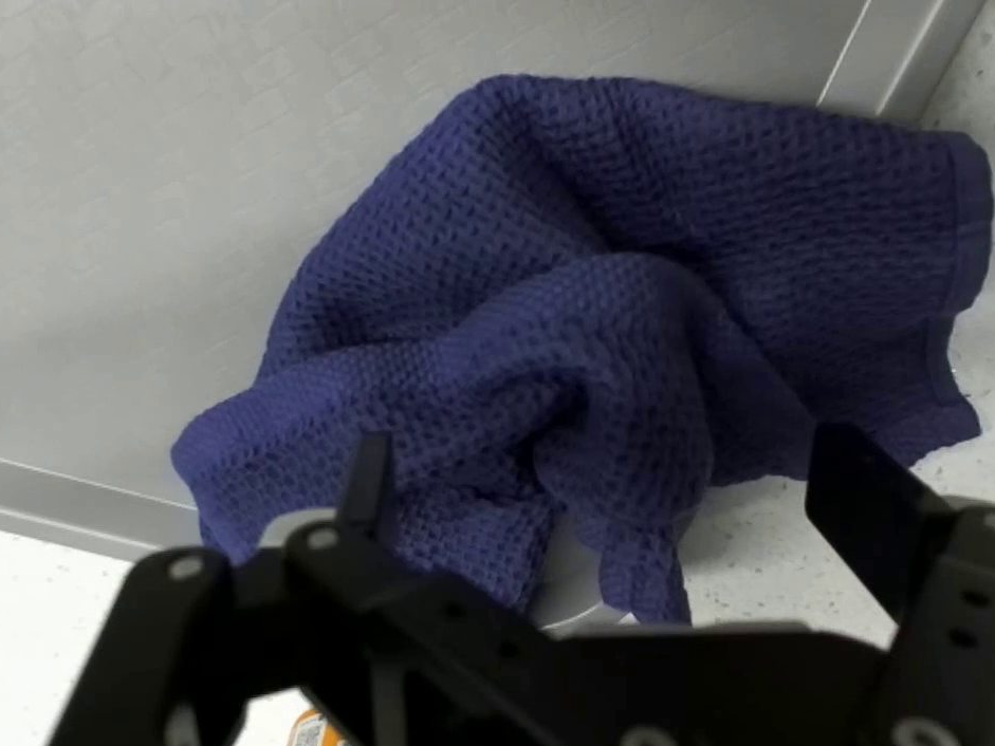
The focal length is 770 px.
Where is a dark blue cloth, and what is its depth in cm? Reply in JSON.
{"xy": [536, 318], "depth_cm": 19.8}
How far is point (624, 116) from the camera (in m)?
0.207
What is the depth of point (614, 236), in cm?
22.7
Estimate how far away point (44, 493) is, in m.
0.290
